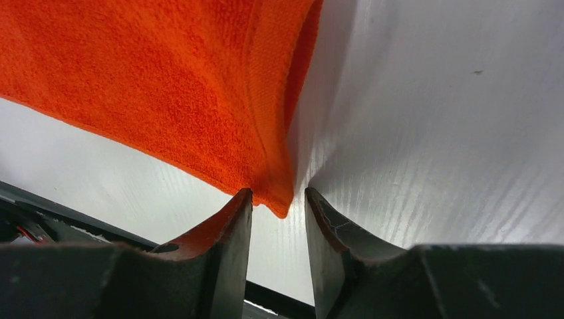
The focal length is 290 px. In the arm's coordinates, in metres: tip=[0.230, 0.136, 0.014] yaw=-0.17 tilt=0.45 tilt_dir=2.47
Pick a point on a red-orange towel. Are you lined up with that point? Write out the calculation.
Red-orange towel: pixel (171, 74)
Going straight down, the gripper lands at: (279, 189)
Offset right in the picture ≈ -0.056 m
Offset up in the picture ≈ 0.053 m
Picture right, in the arm's axes = (cos(yaw), sin(yaw)) = (cos(-0.17), sin(-0.17)) = (0.986, -0.169)
Picture up, in the arm's axes = (-sin(yaw), cos(yaw)) = (0.169, 0.986)
Move = offset right × picture right + offset up × picture up = -0.056 × (0.986, -0.169) + 0.053 × (0.169, 0.986) = (-0.046, 0.062) m
Target = tip + move = (0.230, 0.136) + (-0.046, 0.062) = (0.184, 0.198) m
Distance to move = √((-0.046)² + 0.062²) = 0.077 m
Lined up (within 0.02 m)? 0.077 ≥ 0.02, so no
